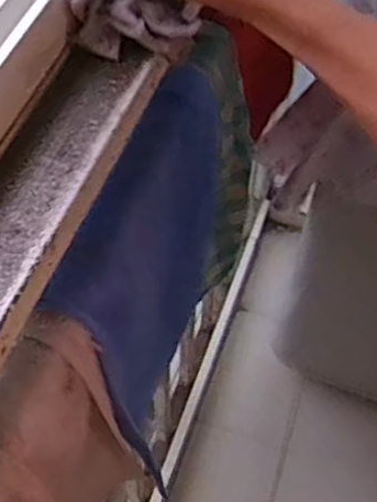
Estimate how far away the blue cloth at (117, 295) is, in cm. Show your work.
Opposite edges: (205, 75), (120, 430)
Real size: about 35.0 cm
Size in the image = sqrt((205 - 120)^2 + (430 - 75)^2) = 365 px
Focal length: about 680 px
Distance from the camera = focal length * real size / size in the image = 680 * 35.0 / 365 = 65.2 cm
